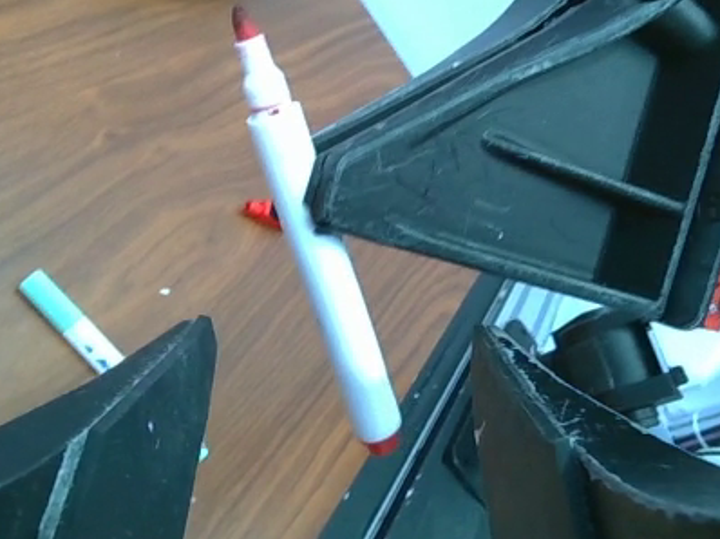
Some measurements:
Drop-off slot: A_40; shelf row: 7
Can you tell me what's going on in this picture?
A white marker with an exposed red tip is up against a black plastic gripper part above a wood-grain table, with a teal-capped pen lying to the left.
The spot at pixel (160, 178) closer than 17 cm to the lens? Answer yes or no.
no
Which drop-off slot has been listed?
The drop-off slot listed is A_40.
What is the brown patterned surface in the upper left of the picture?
A wood-grain tabletop
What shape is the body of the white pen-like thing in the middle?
It is a long, slim cylinder.
I'd like to know the distance between the small red cap at (255, 212) and the table at (8, 109). Answer in a sentence.
In the real scene, the small red cap at (255, 212) and the table at (8, 109) are separated by 15.9 cm, point to point.
